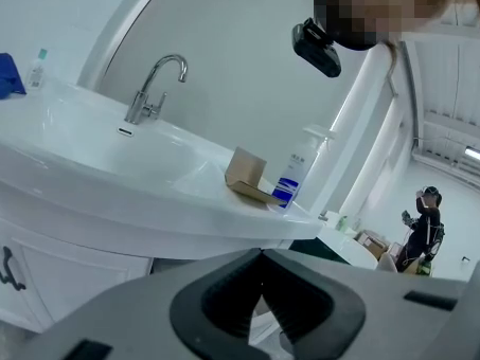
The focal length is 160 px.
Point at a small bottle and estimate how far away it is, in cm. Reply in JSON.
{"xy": [306, 150], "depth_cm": 39.5}
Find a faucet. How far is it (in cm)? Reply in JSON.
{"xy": [139, 108], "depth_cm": 43.2}
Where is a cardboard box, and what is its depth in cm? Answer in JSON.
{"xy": [245, 168], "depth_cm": 52.4}
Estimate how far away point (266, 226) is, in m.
0.28
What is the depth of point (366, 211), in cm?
270.2
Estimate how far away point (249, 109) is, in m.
0.91
